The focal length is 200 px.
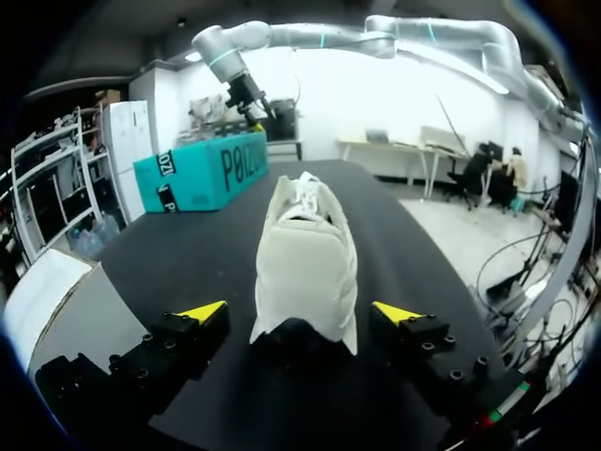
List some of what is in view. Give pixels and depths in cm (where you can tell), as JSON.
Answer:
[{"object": "teal shoebox", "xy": [203, 169], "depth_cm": 37.1}, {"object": "white box", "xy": [47, 291]}]

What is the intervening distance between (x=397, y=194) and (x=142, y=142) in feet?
13.225

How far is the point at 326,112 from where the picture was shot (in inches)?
101.66

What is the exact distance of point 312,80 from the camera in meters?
2.341

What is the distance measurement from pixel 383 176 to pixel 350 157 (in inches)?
25.82

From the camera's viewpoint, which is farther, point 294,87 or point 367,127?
point 367,127

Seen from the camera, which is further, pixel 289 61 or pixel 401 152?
pixel 401 152

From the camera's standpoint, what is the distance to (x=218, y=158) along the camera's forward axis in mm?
395

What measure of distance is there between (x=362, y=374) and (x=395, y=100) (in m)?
3.456

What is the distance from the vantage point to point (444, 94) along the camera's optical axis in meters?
2.137

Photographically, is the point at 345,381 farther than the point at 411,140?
No

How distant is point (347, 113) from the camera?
8.414ft

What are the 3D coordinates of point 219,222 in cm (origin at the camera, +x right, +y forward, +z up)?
(-16.4, 37.2, 1.8)

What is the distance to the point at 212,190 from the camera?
396mm

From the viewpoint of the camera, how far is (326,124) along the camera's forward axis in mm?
2677

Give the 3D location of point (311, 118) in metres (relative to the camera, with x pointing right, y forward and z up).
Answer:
(0.147, 2.644, 1.693)

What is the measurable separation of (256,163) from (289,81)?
2.688 metres

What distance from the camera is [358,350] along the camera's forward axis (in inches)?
5.67
